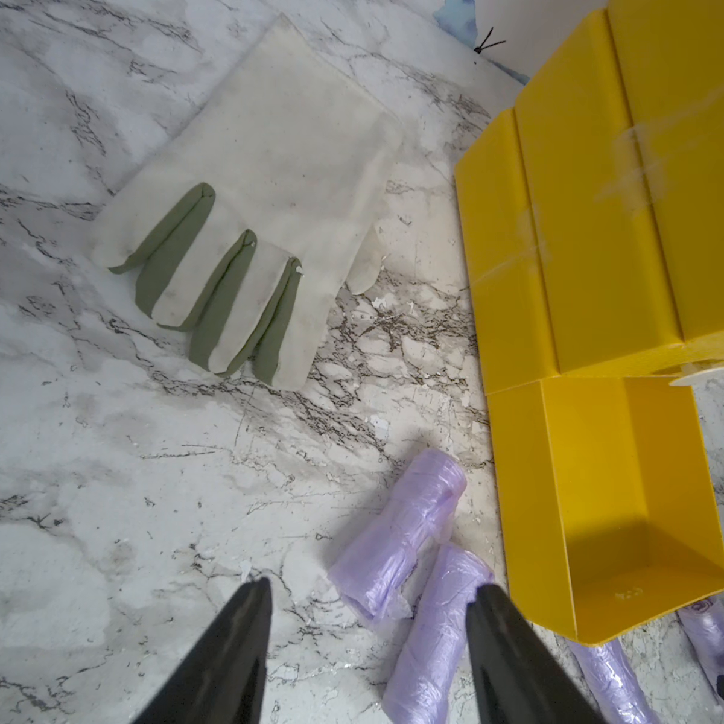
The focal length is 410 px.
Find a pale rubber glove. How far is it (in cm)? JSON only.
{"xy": [277, 167], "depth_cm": 29.5}
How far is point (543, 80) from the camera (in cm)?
27.4
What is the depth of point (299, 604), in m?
0.24
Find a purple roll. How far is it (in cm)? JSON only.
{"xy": [370, 571], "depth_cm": 23.5}
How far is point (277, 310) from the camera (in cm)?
26.7
